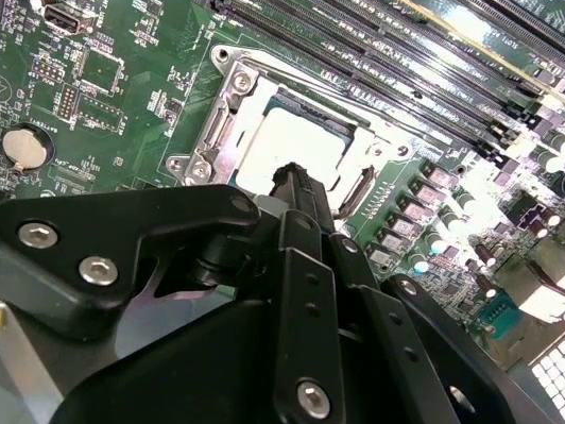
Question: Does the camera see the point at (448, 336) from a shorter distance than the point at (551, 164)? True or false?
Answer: true

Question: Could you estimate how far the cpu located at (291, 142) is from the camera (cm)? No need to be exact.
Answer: 19 cm

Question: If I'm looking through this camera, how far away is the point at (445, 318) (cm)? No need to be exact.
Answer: 12 cm

